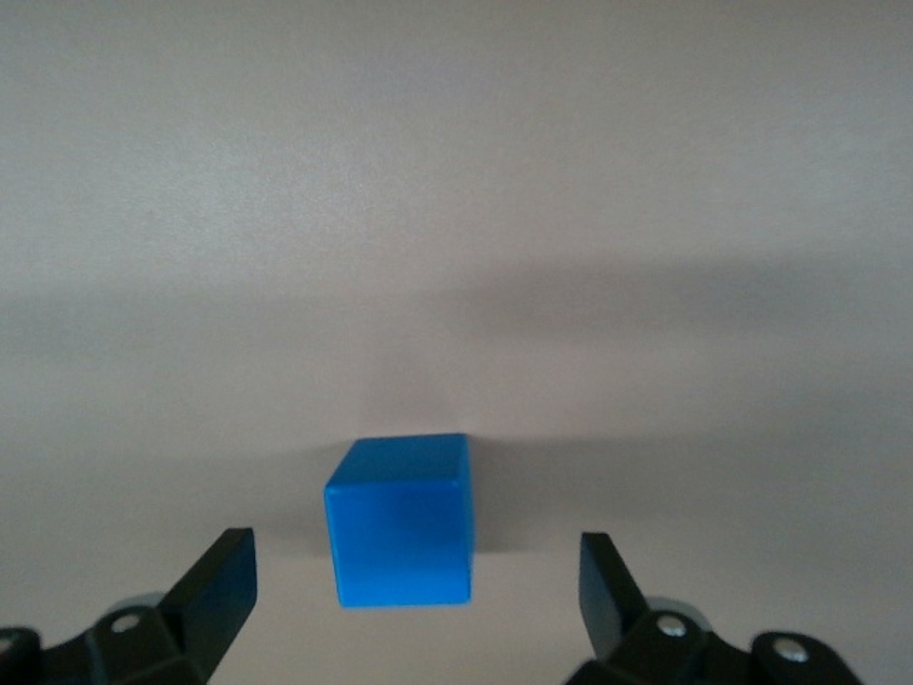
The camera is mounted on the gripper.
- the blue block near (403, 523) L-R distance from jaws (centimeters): left by 1.0
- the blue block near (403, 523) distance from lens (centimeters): 20.0
